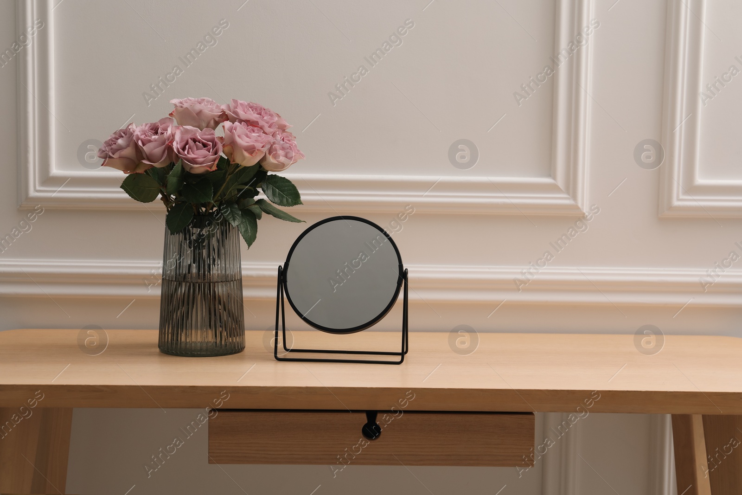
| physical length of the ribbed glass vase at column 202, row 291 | 19.2 cm |
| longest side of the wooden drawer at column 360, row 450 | 39.7 cm |
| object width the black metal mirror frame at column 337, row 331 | 18.6 cm |
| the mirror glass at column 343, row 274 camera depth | 99.6 cm |
